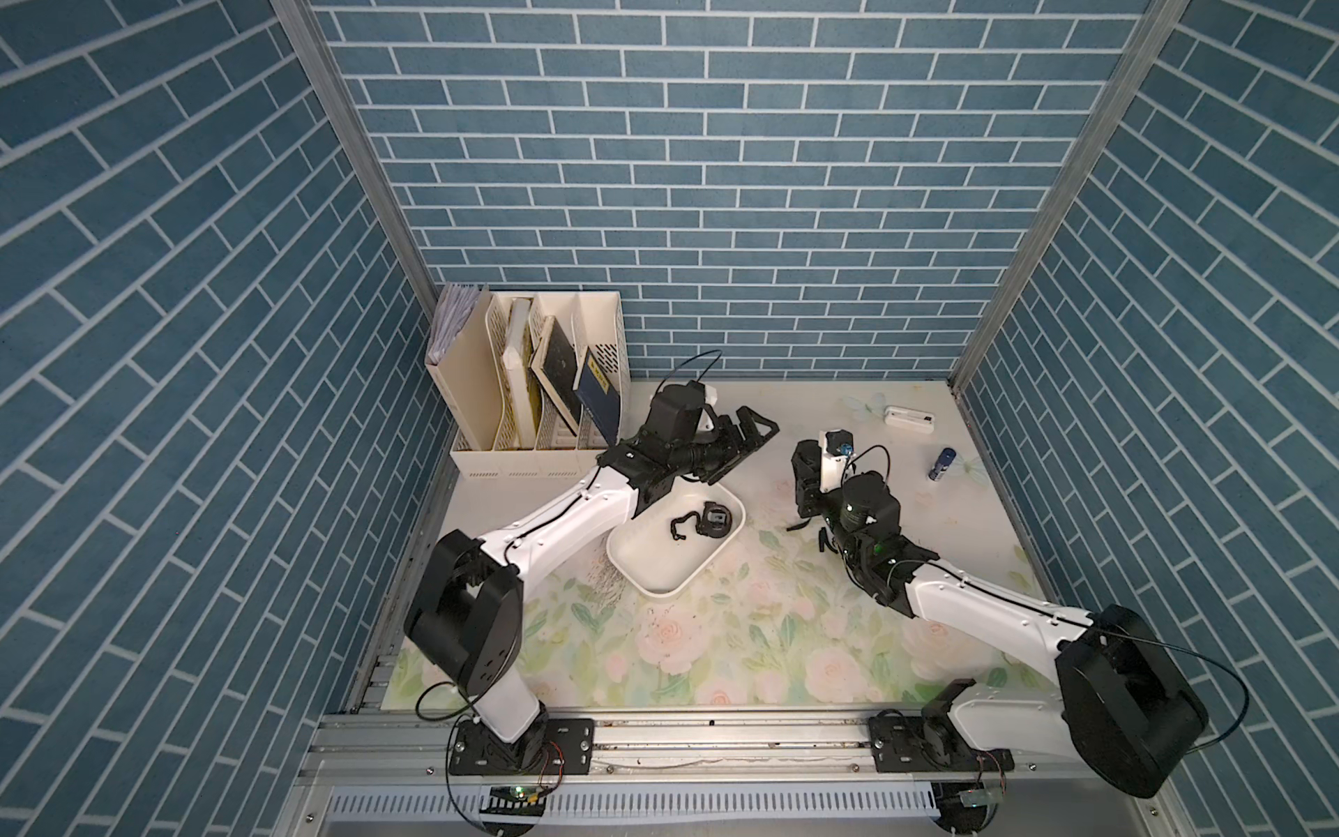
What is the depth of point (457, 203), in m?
0.933
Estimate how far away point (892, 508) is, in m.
0.627
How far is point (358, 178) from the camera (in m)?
0.864
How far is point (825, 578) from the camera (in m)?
0.925
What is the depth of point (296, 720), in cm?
73.2
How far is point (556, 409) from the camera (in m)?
1.057
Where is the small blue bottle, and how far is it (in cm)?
(948, 455), 99.2 cm
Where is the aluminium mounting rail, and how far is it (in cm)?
(655, 778), 73.1 cm
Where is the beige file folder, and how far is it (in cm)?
(460, 356), 87.8 cm
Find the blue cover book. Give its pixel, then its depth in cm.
(600, 401), 105.1 cm
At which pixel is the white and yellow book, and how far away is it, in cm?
(517, 358), 89.5 cm
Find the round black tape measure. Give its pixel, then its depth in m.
(715, 519), 0.957 m
